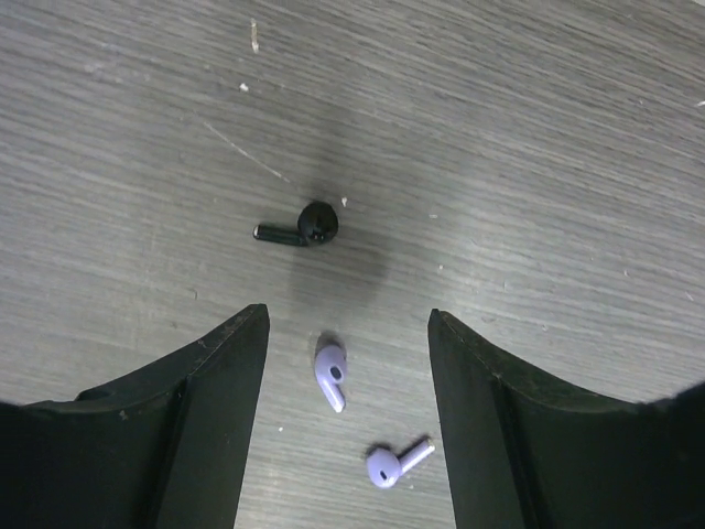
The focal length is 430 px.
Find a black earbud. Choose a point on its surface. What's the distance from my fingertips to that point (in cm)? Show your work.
Where the fingertips would meet: at (346, 315), depth ≈ 14.9 cm
Black earbud: at (316, 226), depth ≈ 16.4 cm
Ahead = object depth - fingertip depth = 16.4 - 14.9 = 1.5 cm
Right of the fingertips ≈ -1.2 cm
Down from the fingertips ≈ -3.2 cm
Distance = √(ahead² + right² + down²) = √(1.5² + (-1.2)² + (-3.2)²) = 3.7 cm
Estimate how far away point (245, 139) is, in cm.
16.2
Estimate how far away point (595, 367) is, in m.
0.201
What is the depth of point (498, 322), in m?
0.190
